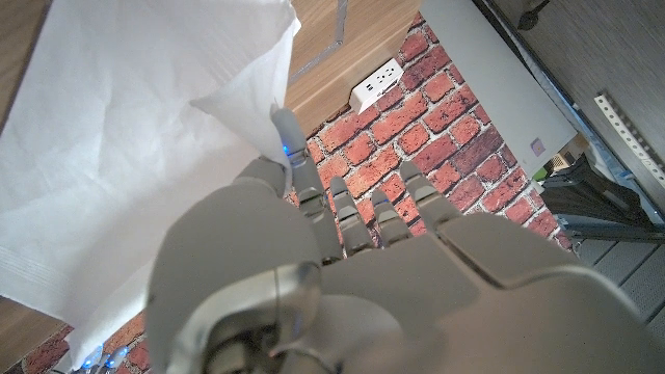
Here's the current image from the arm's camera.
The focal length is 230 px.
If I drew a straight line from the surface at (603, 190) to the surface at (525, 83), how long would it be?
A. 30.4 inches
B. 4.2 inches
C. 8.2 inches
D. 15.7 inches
A

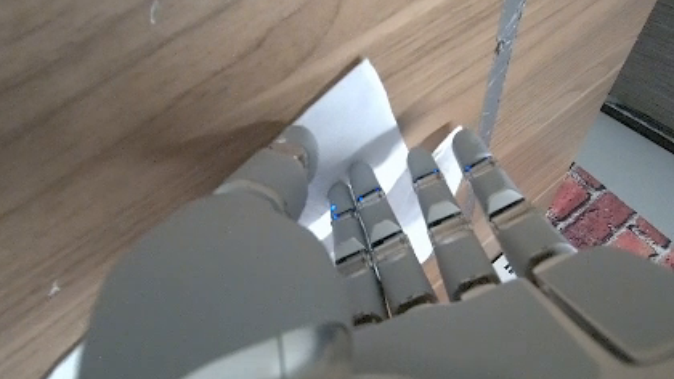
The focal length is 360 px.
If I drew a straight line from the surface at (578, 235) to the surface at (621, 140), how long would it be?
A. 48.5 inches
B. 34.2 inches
A

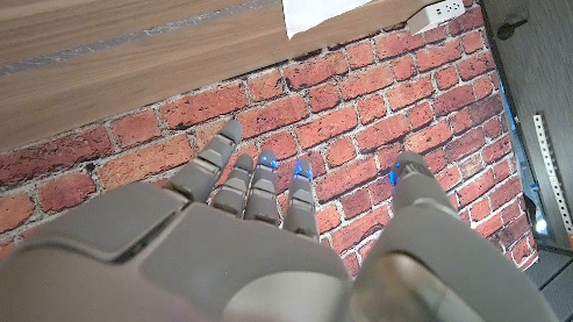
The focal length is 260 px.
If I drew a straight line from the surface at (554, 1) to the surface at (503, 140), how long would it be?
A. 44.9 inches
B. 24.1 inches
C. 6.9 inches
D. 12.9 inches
A

